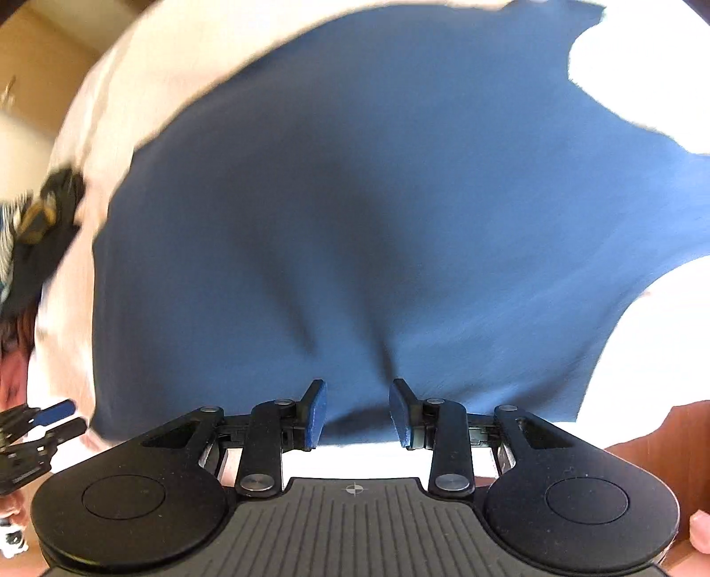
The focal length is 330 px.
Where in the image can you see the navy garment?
(399, 222)

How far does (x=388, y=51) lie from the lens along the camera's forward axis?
0.187 m

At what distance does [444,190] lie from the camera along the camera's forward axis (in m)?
0.177

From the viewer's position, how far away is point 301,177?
0.194m

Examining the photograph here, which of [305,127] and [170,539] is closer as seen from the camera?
[170,539]

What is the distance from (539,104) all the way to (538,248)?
10.3 cm

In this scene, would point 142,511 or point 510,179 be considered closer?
point 142,511

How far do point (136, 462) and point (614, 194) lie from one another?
0.269 metres

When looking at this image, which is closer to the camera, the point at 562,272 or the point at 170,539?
the point at 170,539

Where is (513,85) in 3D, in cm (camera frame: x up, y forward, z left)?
(14.9, 16.8, -10.3)

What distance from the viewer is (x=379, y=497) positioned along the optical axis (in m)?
0.053

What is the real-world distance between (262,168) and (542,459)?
220 mm

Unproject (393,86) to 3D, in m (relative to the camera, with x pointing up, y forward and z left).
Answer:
(0.145, 0.182, -0.023)

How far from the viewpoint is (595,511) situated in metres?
0.040

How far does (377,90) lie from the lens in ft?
0.606

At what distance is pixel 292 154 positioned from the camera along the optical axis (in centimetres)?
19.7

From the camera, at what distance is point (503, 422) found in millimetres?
76

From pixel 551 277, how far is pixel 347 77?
0.190 metres
